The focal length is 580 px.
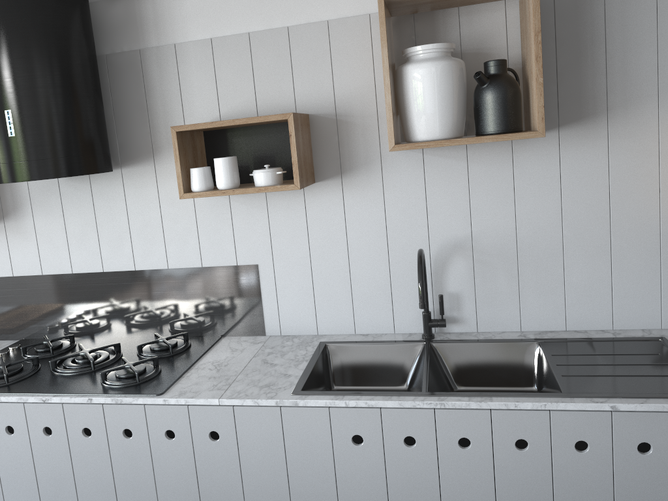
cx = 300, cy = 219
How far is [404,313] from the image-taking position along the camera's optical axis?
7.21 feet

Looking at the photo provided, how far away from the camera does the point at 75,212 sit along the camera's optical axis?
8.08 ft

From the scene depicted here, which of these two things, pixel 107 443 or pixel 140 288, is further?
pixel 140 288

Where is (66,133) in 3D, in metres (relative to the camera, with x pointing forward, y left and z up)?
(2.04, 0.83, 0.30)

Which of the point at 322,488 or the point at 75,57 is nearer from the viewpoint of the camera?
the point at 322,488

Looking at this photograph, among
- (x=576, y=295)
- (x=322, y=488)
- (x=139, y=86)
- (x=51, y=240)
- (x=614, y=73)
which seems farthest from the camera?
(x=51, y=240)

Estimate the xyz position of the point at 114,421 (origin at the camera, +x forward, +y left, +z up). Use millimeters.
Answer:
(1900, 612, -666)

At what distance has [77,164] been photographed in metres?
2.07

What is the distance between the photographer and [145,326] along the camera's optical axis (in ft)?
8.10

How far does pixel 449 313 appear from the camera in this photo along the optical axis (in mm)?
2160

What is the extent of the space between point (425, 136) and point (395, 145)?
0.34 feet

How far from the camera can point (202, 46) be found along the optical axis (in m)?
2.22

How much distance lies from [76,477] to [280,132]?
4.63 feet

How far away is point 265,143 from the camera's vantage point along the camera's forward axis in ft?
7.29

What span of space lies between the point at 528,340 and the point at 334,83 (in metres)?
1.15

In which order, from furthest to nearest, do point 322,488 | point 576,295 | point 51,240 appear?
point 51,240
point 576,295
point 322,488

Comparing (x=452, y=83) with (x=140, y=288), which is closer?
(x=452, y=83)

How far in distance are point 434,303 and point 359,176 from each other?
1.82 feet

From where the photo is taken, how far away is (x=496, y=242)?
2.08m

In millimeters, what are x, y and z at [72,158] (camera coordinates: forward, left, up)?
(2051, 812, 219)

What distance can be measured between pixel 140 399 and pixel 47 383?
0.43m

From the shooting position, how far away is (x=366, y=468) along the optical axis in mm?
1715

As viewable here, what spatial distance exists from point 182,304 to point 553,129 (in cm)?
157
